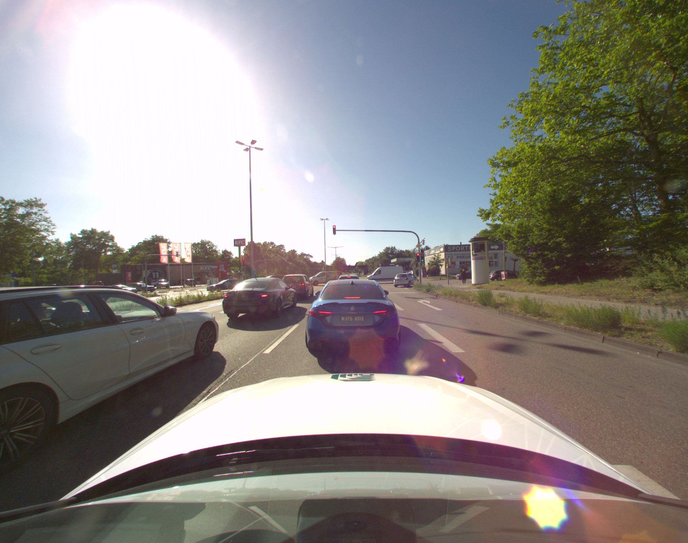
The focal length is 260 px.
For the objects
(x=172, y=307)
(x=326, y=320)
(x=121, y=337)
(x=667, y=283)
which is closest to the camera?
(x=121, y=337)

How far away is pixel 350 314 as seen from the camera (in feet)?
15.2

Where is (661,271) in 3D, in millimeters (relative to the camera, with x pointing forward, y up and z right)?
(9281, -5, 11400)

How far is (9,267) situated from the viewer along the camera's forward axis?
1994 centimetres

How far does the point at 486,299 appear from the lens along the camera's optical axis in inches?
423

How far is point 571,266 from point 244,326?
52.6 ft

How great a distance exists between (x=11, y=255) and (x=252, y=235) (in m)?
18.3

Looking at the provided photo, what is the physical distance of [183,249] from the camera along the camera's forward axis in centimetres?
5358

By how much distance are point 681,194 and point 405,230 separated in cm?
1625

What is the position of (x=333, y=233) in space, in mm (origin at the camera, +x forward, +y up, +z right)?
(24577, 3461, -954)

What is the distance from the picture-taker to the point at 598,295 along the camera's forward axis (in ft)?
34.4

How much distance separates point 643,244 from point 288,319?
45.6ft

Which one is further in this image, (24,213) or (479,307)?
(24,213)

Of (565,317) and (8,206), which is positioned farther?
(8,206)

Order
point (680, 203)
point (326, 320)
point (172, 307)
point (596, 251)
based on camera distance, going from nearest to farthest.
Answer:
1. point (172, 307)
2. point (326, 320)
3. point (680, 203)
4. point (596, 251)

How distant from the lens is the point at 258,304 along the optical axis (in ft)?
28.9

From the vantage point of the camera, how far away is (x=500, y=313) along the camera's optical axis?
9.60 meters

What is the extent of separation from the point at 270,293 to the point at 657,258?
13772mm

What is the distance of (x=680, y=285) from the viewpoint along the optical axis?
27.9 ft

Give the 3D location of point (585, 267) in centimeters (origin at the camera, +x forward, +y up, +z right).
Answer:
(1368, 23, 1268)

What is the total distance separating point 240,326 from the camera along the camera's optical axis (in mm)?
7968

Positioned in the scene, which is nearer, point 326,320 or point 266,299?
point 326,320

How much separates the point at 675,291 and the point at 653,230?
2.84 meters
